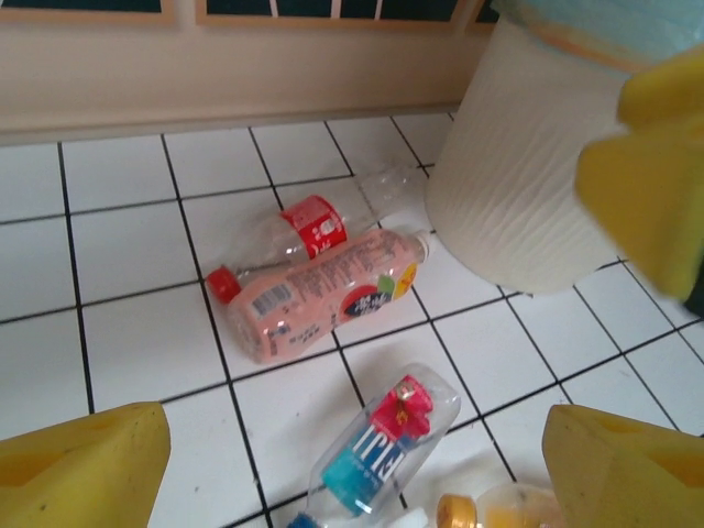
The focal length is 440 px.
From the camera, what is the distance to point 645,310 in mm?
513

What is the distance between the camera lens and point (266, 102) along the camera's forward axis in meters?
0.56

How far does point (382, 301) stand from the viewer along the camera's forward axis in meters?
0.39

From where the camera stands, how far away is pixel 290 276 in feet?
1.16

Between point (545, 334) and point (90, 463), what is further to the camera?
point (545, 334)

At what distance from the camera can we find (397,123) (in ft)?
1.97

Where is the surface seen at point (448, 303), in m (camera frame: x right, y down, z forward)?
(0.102, 0.038, 0.452)

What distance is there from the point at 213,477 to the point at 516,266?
1.106 feet

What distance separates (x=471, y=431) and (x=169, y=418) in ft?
0.82

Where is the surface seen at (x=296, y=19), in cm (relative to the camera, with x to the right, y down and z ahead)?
(-6.0, -27.5, 48.1)

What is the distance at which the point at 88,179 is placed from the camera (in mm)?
430

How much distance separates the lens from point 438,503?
34.2 cm

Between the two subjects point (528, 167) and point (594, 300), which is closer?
point (528, 167)

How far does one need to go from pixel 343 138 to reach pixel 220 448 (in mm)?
389

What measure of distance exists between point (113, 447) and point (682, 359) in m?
0.59

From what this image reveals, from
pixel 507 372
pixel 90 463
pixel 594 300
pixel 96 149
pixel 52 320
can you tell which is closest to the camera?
pixel 90 463

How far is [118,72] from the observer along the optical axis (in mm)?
452
